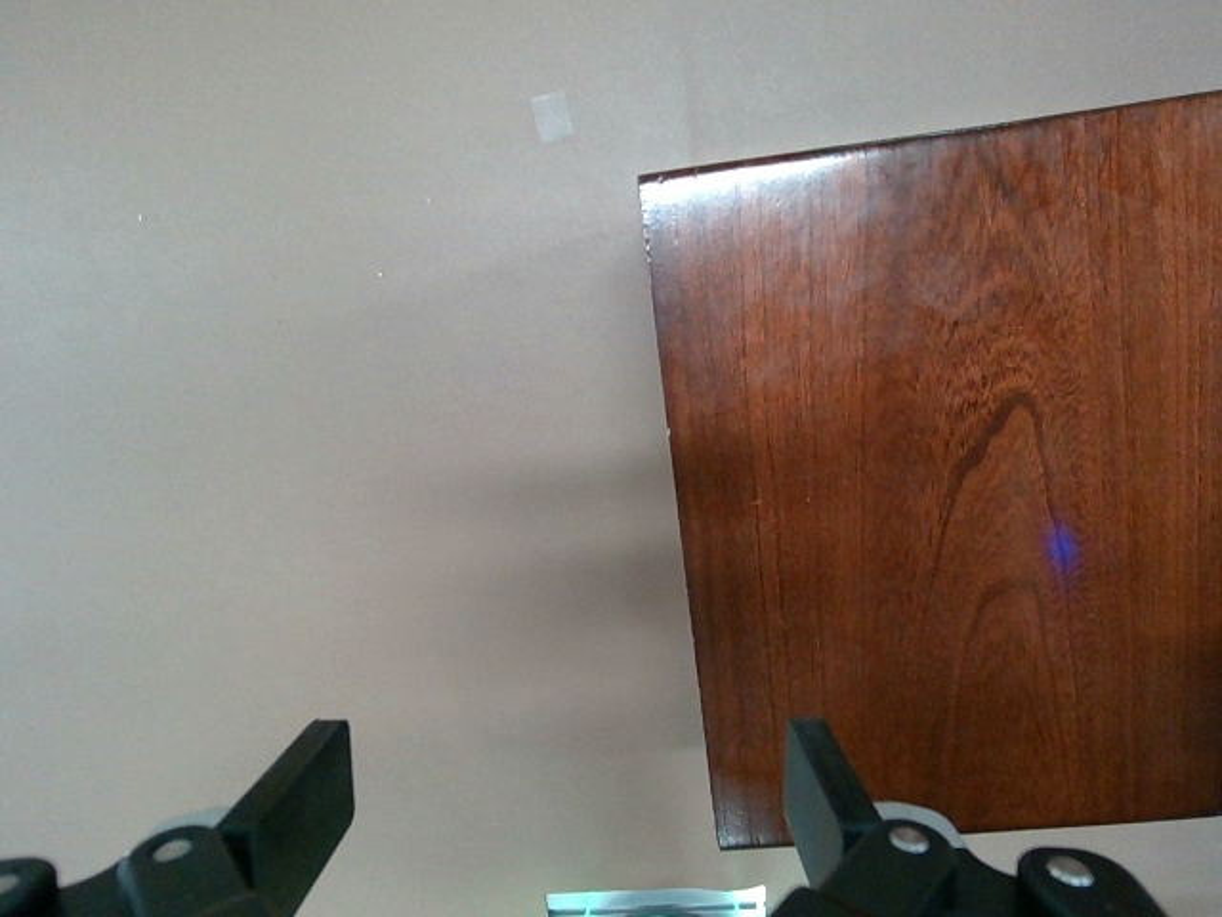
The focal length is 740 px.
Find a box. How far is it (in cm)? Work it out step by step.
Location: (934, 459)
Opposite edges: (929, 138), (1012, 828)
Span in the image = √((1012 − 929)² + (828 − 138)²) = 695 px
Real span ≈ 34.0 cm
Distance from the camera = focal length × real span ÷ span in the image = 740 × 34.0 ÷ 695 = 36.2 cm
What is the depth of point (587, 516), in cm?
57.6
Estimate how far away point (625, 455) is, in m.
0.563
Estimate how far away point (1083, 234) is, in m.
0.312
